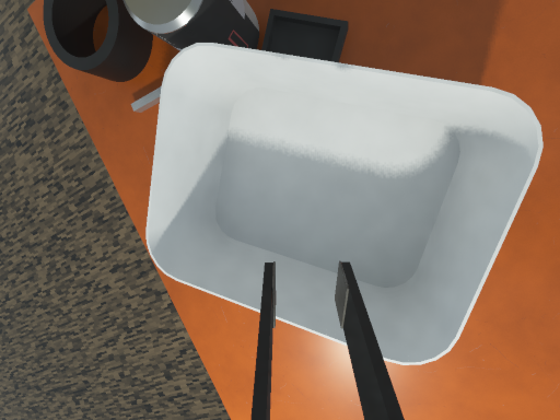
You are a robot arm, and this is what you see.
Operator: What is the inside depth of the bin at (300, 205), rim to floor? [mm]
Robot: about 113 millimeters
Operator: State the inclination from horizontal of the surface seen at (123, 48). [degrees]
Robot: about 90°
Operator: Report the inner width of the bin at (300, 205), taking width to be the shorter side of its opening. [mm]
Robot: about 178 millimeters
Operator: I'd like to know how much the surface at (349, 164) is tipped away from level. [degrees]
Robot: about 0°
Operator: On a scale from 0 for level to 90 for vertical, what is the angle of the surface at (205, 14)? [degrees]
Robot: about 90°
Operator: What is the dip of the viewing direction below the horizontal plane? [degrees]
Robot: about 71°
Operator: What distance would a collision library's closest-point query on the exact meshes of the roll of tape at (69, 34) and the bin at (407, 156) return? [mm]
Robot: about 121 millimeters
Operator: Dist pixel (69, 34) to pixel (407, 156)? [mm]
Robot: about 398 millimeters
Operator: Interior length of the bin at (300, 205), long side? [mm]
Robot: about 237 millimeters
